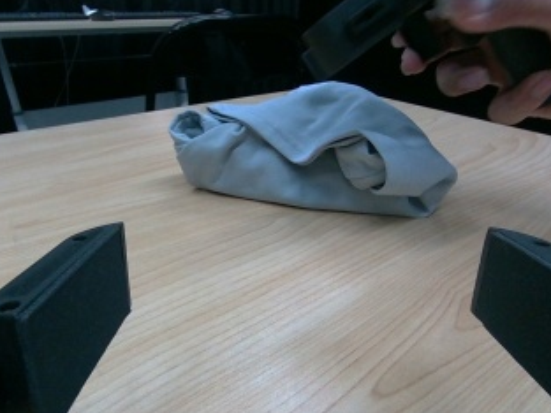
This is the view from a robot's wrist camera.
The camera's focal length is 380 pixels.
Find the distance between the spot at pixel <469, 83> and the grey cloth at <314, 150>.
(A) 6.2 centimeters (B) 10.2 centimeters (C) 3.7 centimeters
(B) 10.2 centimeters
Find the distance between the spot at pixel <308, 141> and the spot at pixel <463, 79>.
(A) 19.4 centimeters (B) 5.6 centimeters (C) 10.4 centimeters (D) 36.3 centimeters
(C) 10.4 centimeters
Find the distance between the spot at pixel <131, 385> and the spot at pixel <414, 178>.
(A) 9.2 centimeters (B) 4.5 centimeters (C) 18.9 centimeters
(C) 18.9 centimeters
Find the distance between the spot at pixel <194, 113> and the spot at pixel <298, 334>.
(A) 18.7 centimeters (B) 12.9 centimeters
(A) 18.7 centimeters
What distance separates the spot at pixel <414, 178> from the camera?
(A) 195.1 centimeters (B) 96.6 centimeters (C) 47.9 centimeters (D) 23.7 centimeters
(D) 23.7 centimeters
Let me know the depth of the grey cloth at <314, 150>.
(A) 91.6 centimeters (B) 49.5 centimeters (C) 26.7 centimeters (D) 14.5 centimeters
(C) 26.7 centimeters
